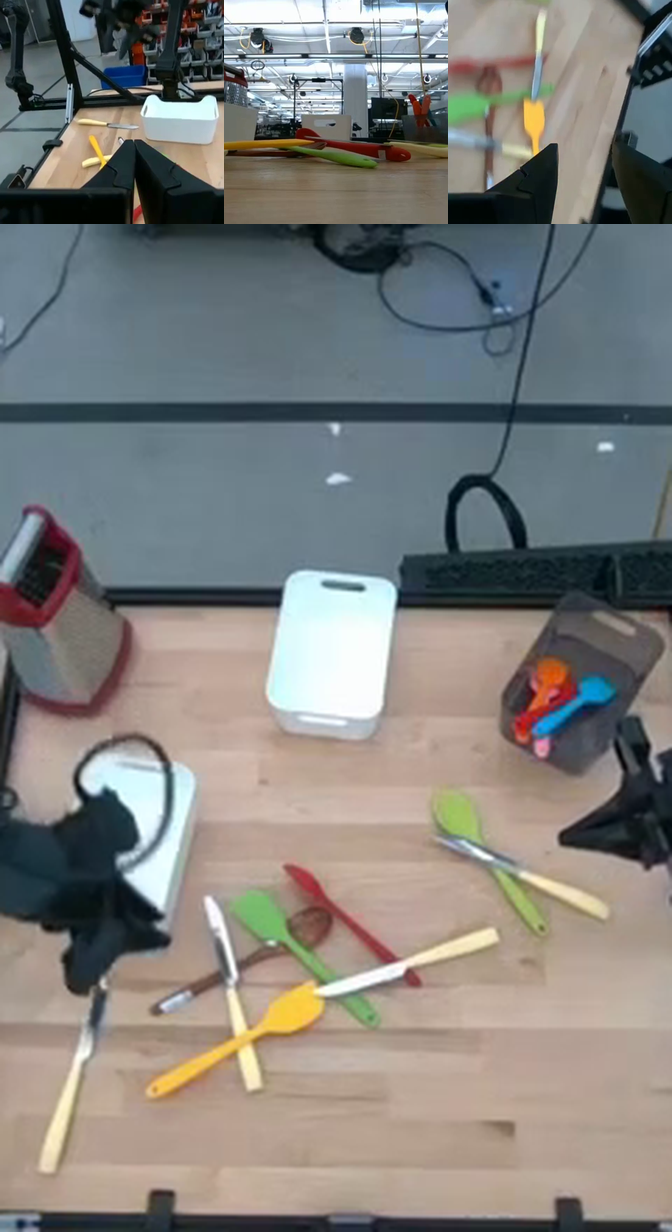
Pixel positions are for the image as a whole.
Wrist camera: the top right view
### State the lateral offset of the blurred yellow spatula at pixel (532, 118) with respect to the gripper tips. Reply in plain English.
To be in line with the blurred yellow spatula at pixel (532, 118), the fingertips should slide 6.8 cm to the left.

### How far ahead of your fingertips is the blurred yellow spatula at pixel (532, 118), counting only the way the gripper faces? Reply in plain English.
The along-axis distance from the fingertips to the blurred yellow spatula at pixel (532, 118) works out to 23.8 cm.

